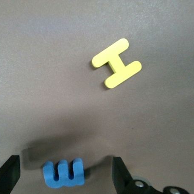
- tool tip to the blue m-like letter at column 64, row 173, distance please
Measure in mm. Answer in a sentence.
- The blue m-like letter at column 64, row 173 lies roughly 18 millimetres from the fingertips.
